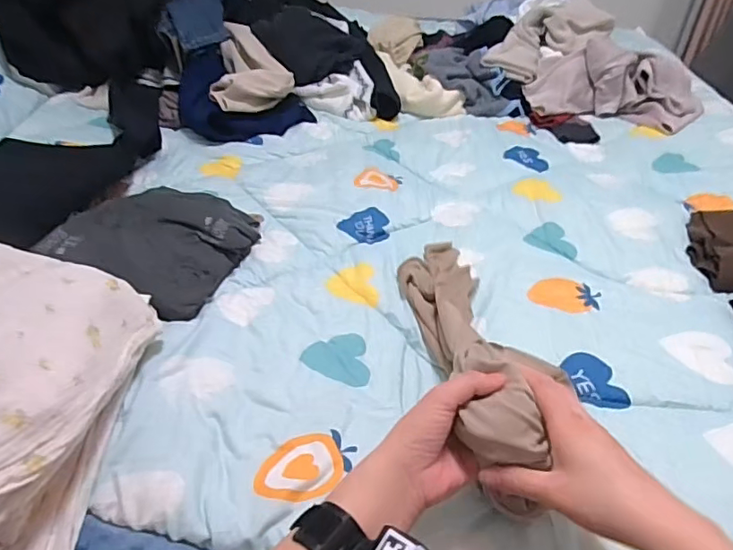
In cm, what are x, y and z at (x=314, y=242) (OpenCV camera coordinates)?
(-7.8, -4.9, 82.1)

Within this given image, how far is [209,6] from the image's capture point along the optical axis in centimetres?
117.3

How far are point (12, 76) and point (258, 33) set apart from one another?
1.618ft

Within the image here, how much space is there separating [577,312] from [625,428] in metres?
0.179

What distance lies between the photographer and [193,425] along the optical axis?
1.800ft

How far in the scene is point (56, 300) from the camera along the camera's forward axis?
52.0 cm

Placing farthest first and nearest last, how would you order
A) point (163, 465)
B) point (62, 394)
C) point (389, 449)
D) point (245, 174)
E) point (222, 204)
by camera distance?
point (245, 174) → point (222, 204) → point (163, 465) → point (62, 394) → point (389, 449)

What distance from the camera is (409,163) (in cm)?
102.8

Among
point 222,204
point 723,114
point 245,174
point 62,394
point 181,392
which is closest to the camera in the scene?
point 62,394

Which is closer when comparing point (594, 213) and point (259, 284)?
point (259, 284)

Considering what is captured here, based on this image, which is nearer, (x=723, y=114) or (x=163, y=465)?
(x=163, y=465)

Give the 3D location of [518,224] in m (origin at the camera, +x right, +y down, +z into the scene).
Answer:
(0.242, -0.081, 0.866)

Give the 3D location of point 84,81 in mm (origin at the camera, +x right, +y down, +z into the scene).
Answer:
(-580, -399, 1118)

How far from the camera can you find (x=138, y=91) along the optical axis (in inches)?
42.74

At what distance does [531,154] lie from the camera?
1061 mm

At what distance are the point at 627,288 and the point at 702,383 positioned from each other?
0.178m

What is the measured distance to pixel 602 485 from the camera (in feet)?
1.204

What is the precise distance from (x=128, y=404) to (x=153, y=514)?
118 millimetres

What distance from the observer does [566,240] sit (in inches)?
32.89

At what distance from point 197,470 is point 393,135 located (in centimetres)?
78.8

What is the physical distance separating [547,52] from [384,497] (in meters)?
1.142

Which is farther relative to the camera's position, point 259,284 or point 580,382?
point 259,284

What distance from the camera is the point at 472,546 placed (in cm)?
46.2
